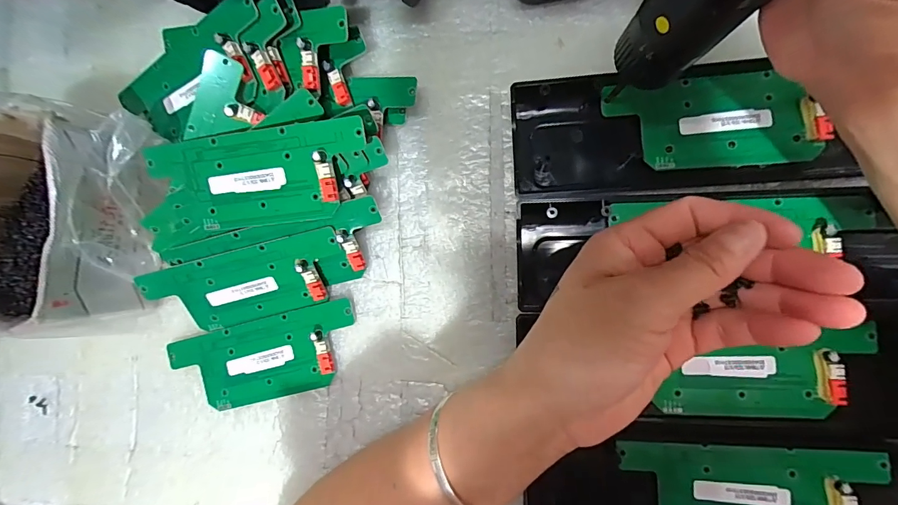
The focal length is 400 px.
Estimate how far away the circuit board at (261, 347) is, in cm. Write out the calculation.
Opposite edges: (170, 366), (355, 317)
True span: about 13.0 cm
Span in pixels = sqrt((355 - 170)^2 + (366 - 317)^2) = 191 px
Distance = focal length * true span / span in pixels = 400 * 13.0 / 191 = 27.2 cm
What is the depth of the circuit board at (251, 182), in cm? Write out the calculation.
Opposite edges: (161, 203), (387, 162)
True span: about 13.7 cm
Span in pixels = sqrt((387 - 161)^2 + (203 - 162)^2) = 230 px
Distance = focal length * true span / span in pixels = 400 * 13.7 / 230 = 23.8 cm
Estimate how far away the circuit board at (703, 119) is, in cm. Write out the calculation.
Opposite edges: (604, 116), (809, 96)
True span: about 12.1 cm
Span in pixels = sqrt((809 - 604)^2 + (116 - 96)^2) = 206 px
Distance = focal length * true span / span in pixels = 400 * 12.1 / 206 = 23.5 cm
